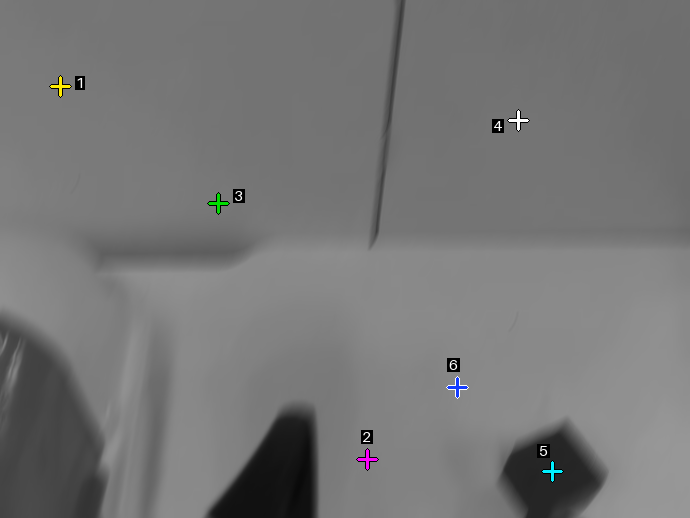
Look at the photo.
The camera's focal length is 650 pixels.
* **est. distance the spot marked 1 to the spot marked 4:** 387 millimetres.
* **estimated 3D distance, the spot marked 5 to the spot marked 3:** 387 millimetres.
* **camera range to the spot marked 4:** 586 millimetres.
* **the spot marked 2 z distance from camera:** 529 millimetres.
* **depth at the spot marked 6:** 580 millimetres.
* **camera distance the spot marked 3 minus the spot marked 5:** 172 millimetres.
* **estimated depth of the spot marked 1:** 539 millimetres.
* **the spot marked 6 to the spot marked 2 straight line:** 108 millimetres.
